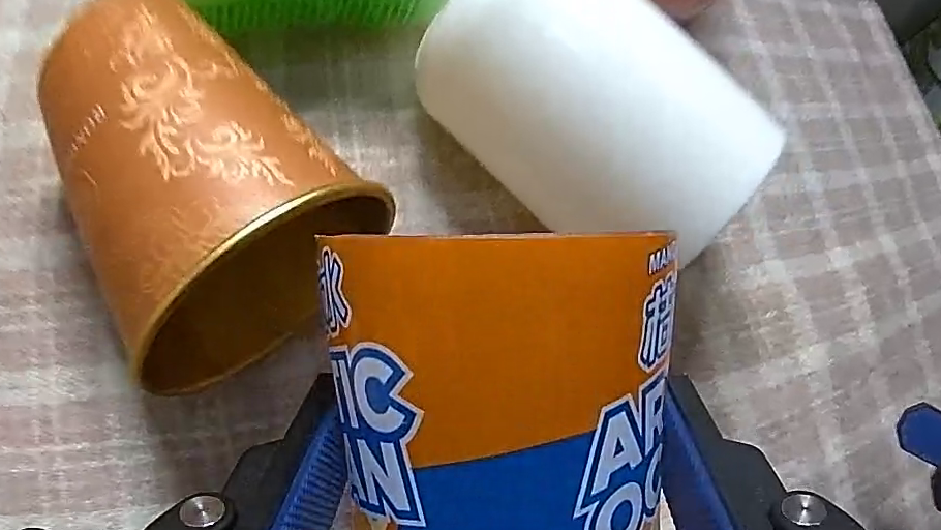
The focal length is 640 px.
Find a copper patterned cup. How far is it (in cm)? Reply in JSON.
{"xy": [203, 190], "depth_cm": 10.9}
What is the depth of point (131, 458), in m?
0.136
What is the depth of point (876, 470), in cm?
22.5
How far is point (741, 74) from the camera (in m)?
0.289
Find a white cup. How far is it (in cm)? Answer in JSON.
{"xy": [547, 64], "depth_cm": 15.9}
